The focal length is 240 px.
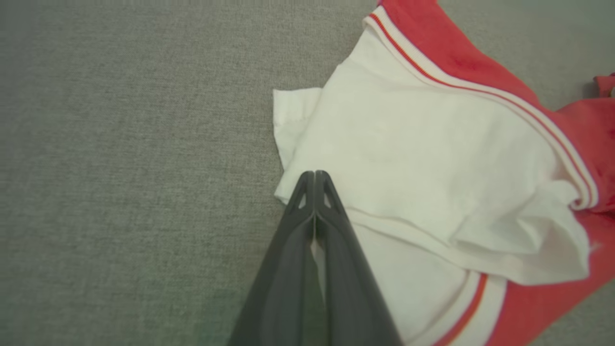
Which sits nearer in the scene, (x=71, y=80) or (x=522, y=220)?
(x=522, y=220)

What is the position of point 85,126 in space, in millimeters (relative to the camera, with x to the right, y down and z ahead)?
(-111, -20, 112)

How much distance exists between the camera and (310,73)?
147 millimetres

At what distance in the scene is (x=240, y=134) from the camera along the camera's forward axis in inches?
4.75

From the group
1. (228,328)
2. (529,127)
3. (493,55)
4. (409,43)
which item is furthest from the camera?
(493,55)

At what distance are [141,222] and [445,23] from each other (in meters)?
0.20

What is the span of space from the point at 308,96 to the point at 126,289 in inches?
4.54

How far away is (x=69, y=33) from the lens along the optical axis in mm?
140

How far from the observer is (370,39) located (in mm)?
142

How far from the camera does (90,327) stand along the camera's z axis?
0.08 m

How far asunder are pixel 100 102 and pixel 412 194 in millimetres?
162

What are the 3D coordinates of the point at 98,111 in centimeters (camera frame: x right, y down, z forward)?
(-10.7, -2.8, 11.7)

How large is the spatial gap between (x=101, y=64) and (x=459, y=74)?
0.708ft

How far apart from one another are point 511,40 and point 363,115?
0.21 metres

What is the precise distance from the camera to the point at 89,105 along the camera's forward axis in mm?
118

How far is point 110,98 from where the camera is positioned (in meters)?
0.12

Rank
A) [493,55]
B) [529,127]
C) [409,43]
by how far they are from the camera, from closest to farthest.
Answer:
[529,127], [409,43], [493,55]

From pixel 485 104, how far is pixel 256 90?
121 mm

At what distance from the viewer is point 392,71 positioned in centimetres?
14.1

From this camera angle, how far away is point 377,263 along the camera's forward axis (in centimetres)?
8.9

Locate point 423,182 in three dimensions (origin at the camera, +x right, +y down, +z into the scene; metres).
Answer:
(0.052, 0.008, 0.106)

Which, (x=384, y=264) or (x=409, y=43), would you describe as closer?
(x=384, y=264)
